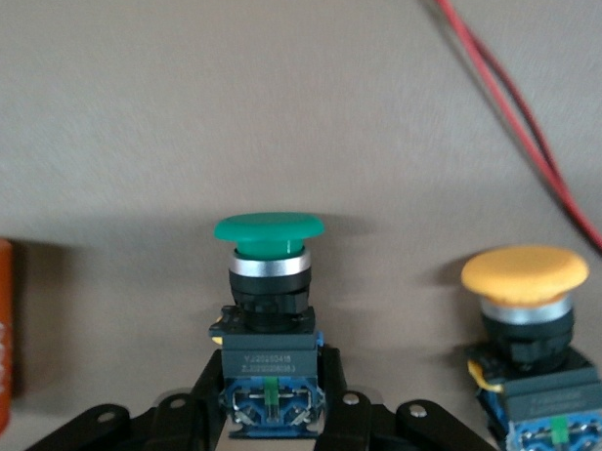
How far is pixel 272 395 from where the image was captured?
13.1 centimetres

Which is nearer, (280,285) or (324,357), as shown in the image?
(280,285)

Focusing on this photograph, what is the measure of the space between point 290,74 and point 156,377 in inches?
5.55

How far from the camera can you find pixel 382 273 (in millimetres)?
155

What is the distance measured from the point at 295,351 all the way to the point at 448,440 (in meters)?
0.053

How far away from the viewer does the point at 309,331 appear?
0.130m

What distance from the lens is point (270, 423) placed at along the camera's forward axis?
5.17 inches

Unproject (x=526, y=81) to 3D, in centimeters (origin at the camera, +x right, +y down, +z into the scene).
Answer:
(8.6, -5.5, 14.4)

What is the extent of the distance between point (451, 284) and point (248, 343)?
0.085 metres

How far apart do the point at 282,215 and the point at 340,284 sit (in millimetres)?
38

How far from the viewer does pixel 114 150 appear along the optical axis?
156 millimetres

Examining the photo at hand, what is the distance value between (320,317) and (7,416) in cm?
13.8

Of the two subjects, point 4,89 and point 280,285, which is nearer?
point 280,285

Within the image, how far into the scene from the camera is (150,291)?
162 mm

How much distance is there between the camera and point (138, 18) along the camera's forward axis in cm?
14.9

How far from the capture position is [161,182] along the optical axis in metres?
0.156

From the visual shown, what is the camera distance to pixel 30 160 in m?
0.159

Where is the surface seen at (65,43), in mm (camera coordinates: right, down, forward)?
(-95, -74, 152)

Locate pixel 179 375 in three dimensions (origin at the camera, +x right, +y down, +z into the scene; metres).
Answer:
(-0.054, 0.066, 0.165)
